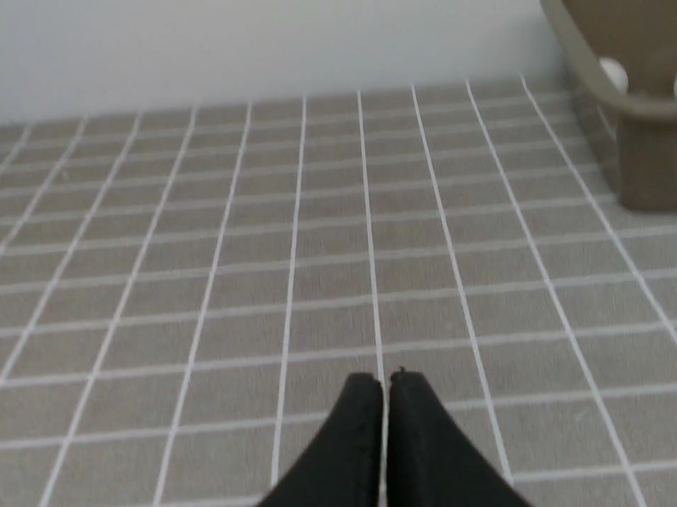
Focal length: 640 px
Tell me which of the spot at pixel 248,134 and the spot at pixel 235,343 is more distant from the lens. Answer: The spot at pixel 248,134
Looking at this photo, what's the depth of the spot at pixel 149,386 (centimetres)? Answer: 31.5 centimetres
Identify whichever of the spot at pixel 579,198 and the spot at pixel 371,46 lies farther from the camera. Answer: The spot at pixel 371,46
